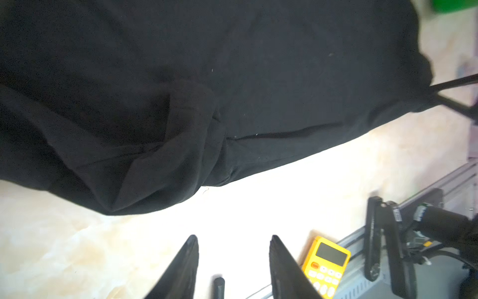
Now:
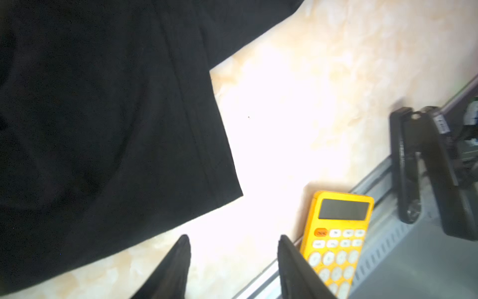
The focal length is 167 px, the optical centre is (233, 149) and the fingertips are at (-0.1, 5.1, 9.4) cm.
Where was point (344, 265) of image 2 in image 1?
[324, 296]
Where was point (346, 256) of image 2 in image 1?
[326, 290]
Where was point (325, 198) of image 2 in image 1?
[322, 242]
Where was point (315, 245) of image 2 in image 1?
[310, 274]
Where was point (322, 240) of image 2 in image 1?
[314, 271]
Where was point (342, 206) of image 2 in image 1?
[330, 251]
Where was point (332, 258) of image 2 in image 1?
[318, 287]
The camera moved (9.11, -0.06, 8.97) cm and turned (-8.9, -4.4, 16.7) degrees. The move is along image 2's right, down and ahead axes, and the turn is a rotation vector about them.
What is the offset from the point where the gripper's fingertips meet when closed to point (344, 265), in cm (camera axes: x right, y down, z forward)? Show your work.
Same point in image 1: (324, 296)
Lens distortion: small, but non-square pixels can throw off triangulation
Depth ≈ 19.4 cm
Right of the camera ≈ 12.9 cm
Down from the camera ≈ 12.7 cm
Offset = (right, down, depth) − fingertips = (12.9, 12.7, 19.4) − (-0.1, 5.1, 9.4) = (13.0, 7.6, 10.0) cm
Would the fingertips close on that exact spot? no
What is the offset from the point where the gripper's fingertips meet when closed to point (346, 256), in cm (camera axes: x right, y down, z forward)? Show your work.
Same point in image 1: (326, 290)
Lens distortion: small, but non-square pixels can throw off triangulation
Depth ≈ 19.3 cm
Right of the camera ≈ 13.1 cm
Down from the camera ≈ 11.6 cm
Offset = (right, down, depth) − fingertips = (13.1, 11.6, 19.3) − (-0.1, 5.1, 9.4) = (13.2, 6.5, 9.9) cm
Would the fingertips close on that exact spot? no
